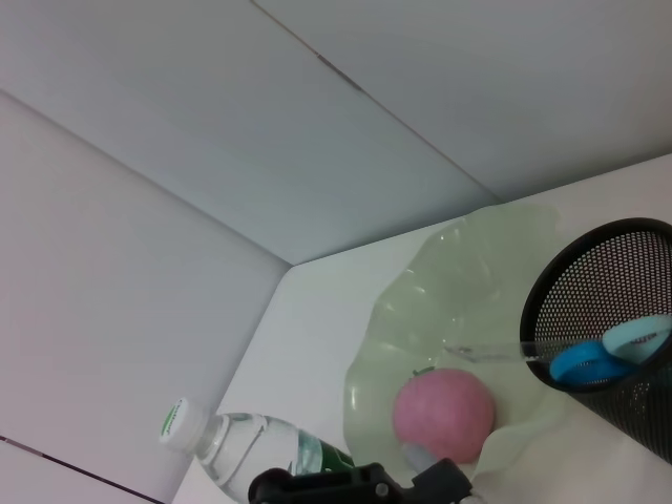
The pink peach near 442,413 has a depth from the camera of forty centimetres.
A string stretched from pixel 410,182 to the green fruit plate near 463,273 would measure fifteen centimetres.
Depth-wise, the green fruit plate near 463,273 exceeds the bottle near 243,446 by nine centimetres.
Seen from the camera, pixel 373,167 lies at a depth of sixty-two centimetres.
The estimated distance from pixel 644,58 to the bottle near 243,446 is thirty-four centimetres.
The z-distance from the camera to pixel 630,434 is twenty-eight centimetres.
